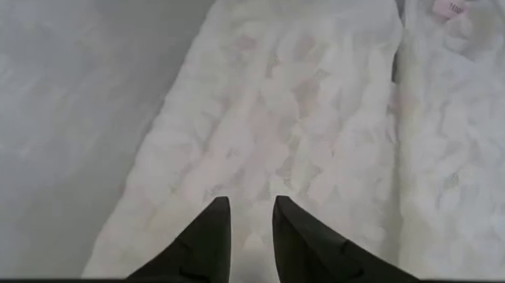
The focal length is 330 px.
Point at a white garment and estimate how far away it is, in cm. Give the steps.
Position in the image: (274, 124)
Opposite edges: (170, 91), (396, 198)
Size in pixels = sqrt((396 - 170)**2 + (198 - 91)**2) = 250 px
Real size ~ 13.1 cm
Distance = focal length * real size / size in pixels = 330 * 13.1 / 250 = 17.3 cm
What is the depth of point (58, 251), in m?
0.146
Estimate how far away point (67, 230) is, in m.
0.149
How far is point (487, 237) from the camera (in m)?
0.170
